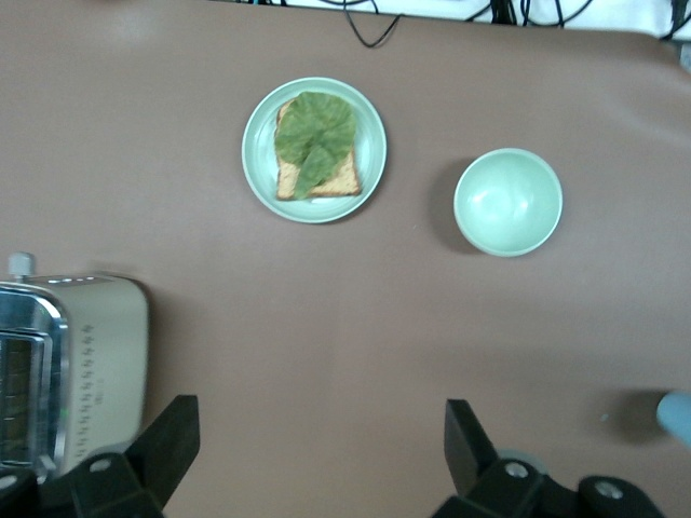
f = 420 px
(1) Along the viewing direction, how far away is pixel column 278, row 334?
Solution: Around 61.1 cm
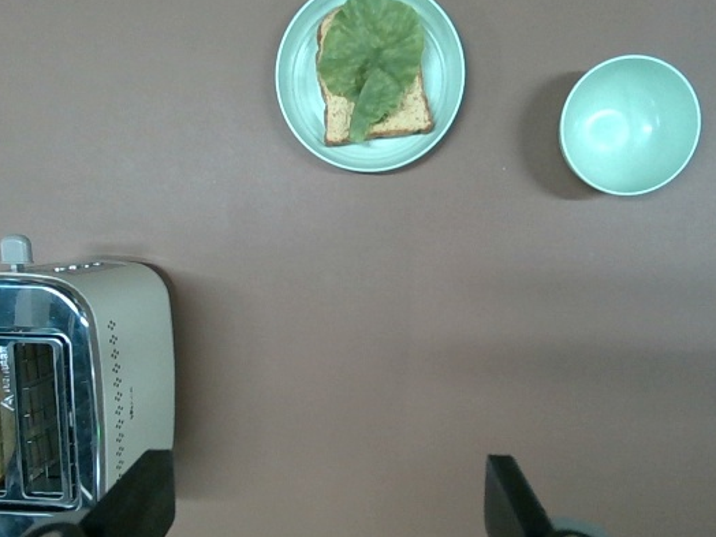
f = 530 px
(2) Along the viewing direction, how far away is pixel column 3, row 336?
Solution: Around 44.7 cm
